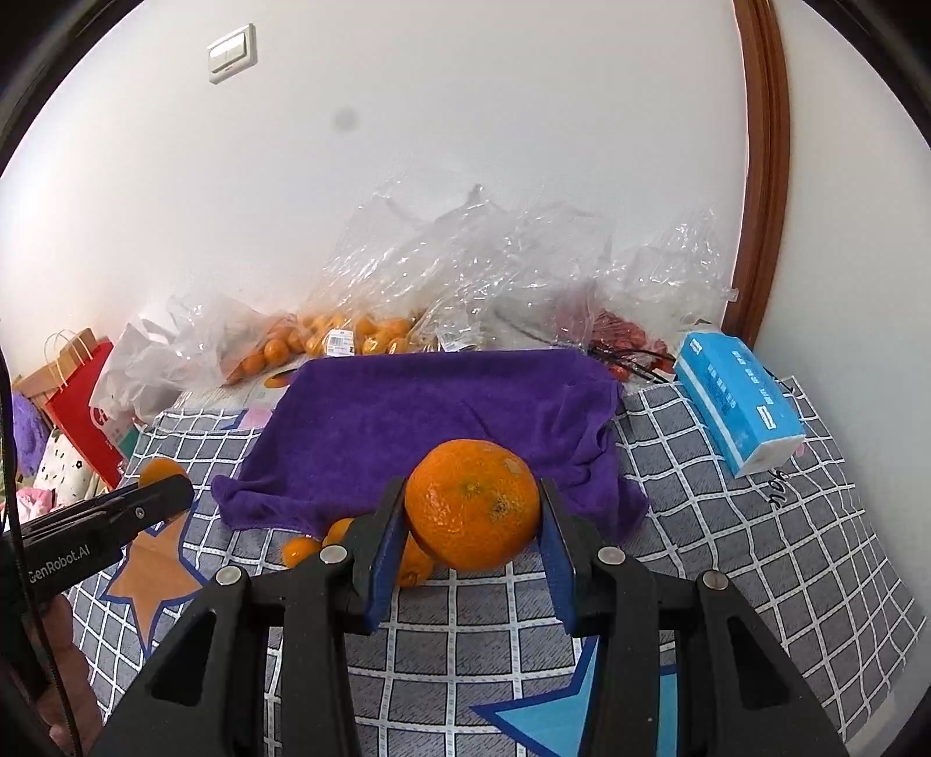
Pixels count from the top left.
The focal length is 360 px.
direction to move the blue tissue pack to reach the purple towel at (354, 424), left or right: left
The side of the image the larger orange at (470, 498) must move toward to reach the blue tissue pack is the right.
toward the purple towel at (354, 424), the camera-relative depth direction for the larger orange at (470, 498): farther
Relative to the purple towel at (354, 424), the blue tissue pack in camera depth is closer.
